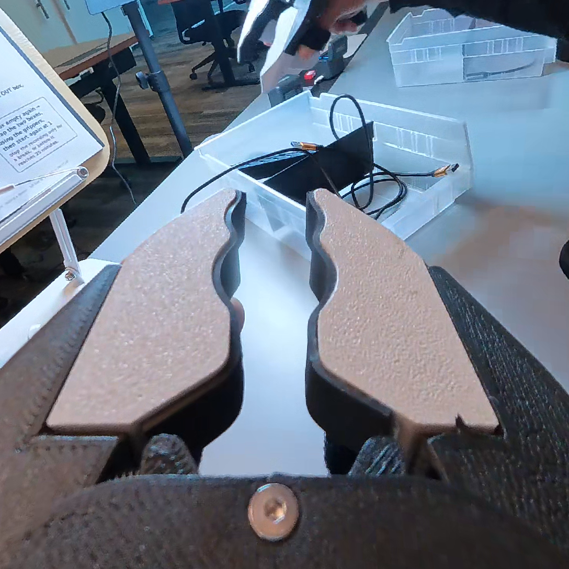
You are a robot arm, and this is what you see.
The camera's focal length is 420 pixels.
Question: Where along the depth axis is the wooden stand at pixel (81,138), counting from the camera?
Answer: 46 cm

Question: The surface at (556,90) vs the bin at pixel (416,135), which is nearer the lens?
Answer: the bin at pixel (416,135)

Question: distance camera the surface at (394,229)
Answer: 46 cm

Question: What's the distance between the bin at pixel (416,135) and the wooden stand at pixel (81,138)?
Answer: 41 cm

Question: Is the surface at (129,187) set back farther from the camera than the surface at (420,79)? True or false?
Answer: true

